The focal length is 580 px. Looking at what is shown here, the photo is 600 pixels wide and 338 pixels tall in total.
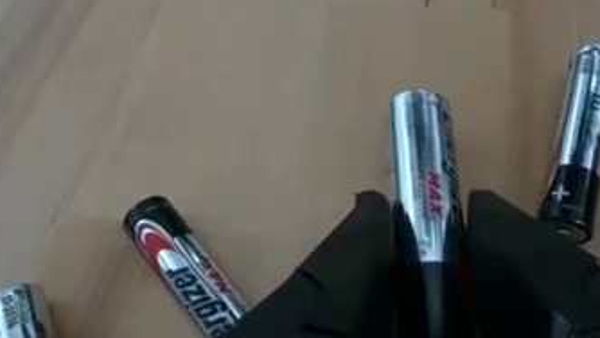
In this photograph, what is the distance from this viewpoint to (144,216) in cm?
12.0

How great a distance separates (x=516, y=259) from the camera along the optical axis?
0.07m

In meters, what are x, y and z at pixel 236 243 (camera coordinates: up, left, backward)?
(-0.015, 0.012, -0.122)

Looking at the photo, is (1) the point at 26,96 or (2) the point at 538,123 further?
(1) the point at 26,96

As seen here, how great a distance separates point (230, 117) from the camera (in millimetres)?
137

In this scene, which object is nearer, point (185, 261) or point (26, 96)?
point (185, 261)

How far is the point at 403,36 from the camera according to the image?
0.14 m

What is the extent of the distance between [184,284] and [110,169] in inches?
1.51

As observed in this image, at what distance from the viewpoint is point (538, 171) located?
4.56 inches

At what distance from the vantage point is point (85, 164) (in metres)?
0.14

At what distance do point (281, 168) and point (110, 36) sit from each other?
0.06m

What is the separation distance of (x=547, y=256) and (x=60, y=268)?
0.10 meters

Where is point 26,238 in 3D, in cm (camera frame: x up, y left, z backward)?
(-1.4, 5.8, -13.2)

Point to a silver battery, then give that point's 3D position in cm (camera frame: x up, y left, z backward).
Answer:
(424, 180), at (-0.2, -2.2, -10.2)

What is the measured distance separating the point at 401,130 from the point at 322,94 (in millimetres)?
31

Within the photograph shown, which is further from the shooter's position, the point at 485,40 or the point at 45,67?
the point at 45,67

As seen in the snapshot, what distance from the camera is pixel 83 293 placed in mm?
123

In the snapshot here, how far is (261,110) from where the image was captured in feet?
0.45
